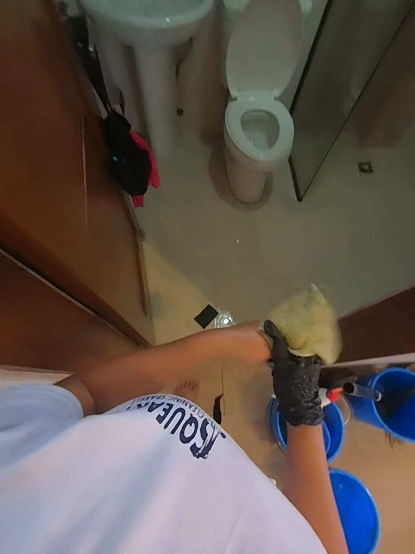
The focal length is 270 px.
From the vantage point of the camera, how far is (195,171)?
154.9cm

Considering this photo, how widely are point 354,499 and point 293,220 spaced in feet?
4.24

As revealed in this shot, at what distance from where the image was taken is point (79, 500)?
0.15 metres

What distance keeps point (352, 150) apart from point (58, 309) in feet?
6.45

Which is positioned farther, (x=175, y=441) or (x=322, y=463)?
(x=322, y=463)

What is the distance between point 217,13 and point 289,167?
0.77 meters

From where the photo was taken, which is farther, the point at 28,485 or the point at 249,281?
the point at 249,281

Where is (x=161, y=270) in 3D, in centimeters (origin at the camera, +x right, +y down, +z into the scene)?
(-26.5, -3.6, 153.9)

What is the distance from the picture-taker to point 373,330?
0.66 meters

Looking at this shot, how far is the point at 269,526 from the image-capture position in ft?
0.66

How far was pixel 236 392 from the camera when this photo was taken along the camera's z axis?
3.907 feet

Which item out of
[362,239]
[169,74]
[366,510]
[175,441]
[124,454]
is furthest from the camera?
[362,239]

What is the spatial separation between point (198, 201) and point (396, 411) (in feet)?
4.42

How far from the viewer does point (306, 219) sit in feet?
5.20

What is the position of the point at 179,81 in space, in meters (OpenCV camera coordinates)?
(-0.144, -1.014, 1.394)

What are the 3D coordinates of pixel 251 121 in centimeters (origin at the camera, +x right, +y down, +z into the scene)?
(22.1, -77.5, 134.3)

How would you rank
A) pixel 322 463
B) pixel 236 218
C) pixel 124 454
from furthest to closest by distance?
pixel 236 218
pixel 322 463
pixel 124 454

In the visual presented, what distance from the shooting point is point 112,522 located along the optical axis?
0.15 meters

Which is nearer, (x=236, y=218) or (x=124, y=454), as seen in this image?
(x=124, y=454)

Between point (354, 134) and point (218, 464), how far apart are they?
205.9 cm

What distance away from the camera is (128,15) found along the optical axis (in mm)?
1039

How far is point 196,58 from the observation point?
133.5 cm

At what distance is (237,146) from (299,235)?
2.027ft
